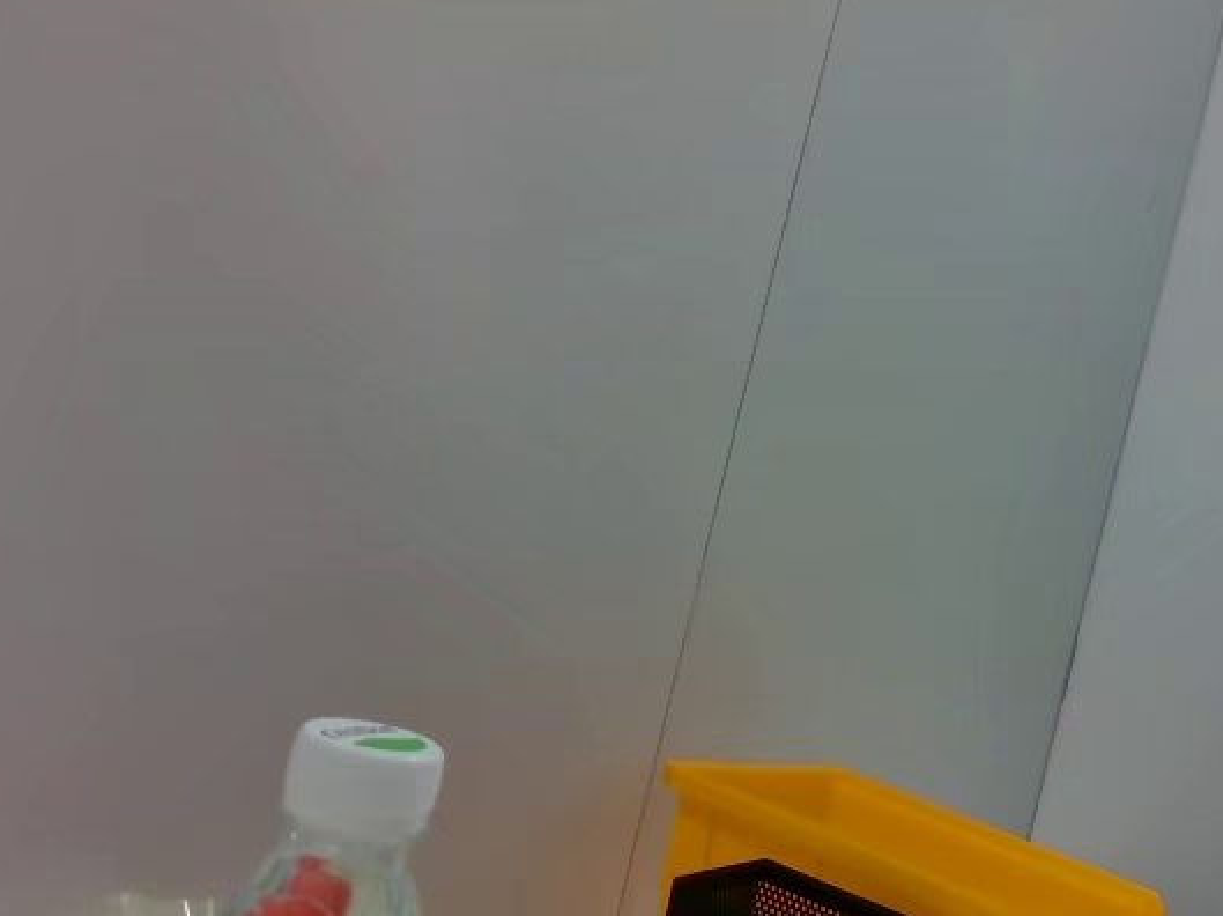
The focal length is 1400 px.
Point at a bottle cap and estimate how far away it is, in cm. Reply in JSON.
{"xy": [359, 778], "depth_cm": 28.8}
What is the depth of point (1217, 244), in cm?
107.9
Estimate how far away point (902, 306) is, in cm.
82.1
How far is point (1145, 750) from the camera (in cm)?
106.1
